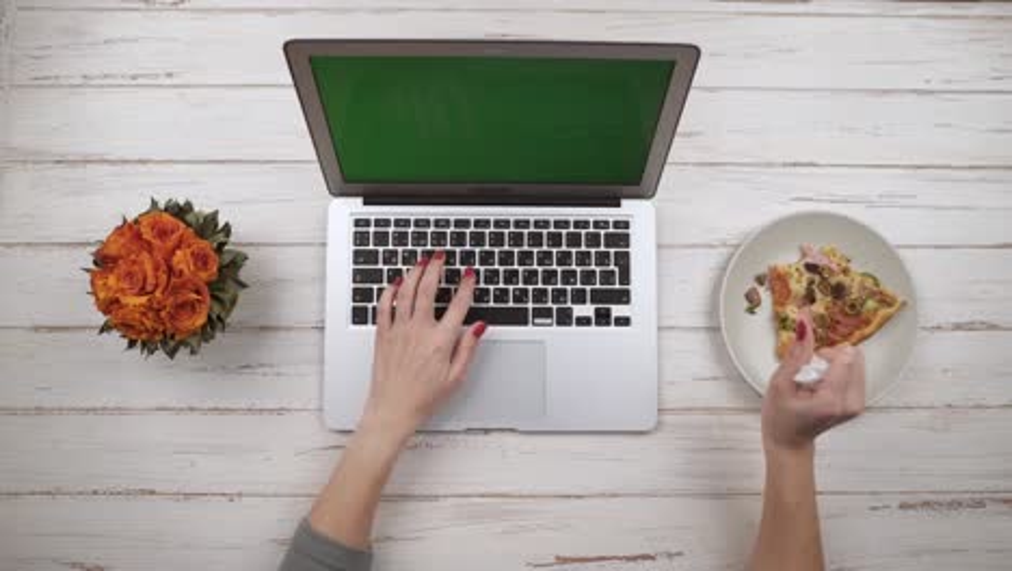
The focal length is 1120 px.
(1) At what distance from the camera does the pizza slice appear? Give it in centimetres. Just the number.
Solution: 110.1
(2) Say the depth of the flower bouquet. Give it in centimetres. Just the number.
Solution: 98.6
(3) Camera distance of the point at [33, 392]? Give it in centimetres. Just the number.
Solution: 111.2
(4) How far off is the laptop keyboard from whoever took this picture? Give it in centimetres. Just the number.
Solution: 109.1
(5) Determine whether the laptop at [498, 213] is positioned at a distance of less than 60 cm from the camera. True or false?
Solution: false
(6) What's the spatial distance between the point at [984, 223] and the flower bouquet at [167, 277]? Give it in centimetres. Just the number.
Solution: 80.9
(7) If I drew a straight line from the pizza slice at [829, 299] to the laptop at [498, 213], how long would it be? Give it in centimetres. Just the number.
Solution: 33.6
